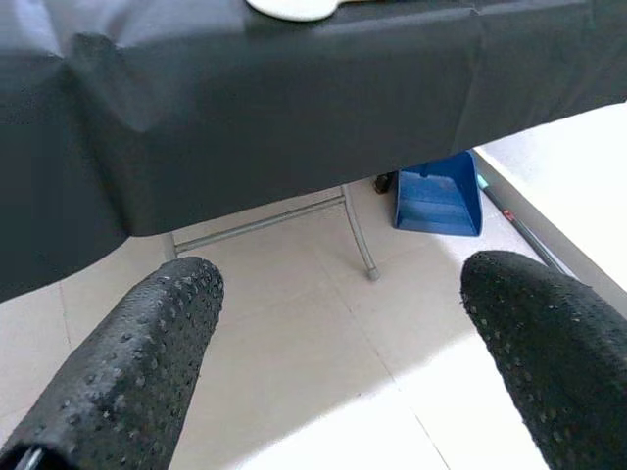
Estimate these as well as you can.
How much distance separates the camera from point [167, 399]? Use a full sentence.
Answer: In this image, the depth of point [167, 399] is roughly 6.7 centimetres.
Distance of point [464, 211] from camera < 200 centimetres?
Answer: Yes.
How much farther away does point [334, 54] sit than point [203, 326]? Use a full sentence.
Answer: Along the optical axis, point [334, 54] is offset behind point [203, 326] by 19.1 centimetres.
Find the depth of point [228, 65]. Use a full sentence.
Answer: The distance between the lens and point [228, 65] is 25.6 centimetres.
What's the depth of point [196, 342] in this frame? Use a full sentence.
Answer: Measured from the camera, point [196, 342] is 8.1 centimetres away.
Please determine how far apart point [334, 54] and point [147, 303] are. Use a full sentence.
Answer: The straight-line distance between point [334, 54] and point [147, 303] is 25.2 centimetres.
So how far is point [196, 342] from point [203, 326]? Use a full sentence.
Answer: Going straight from point [196, 342] to point [203, 326] covers 0.6 centimetres.
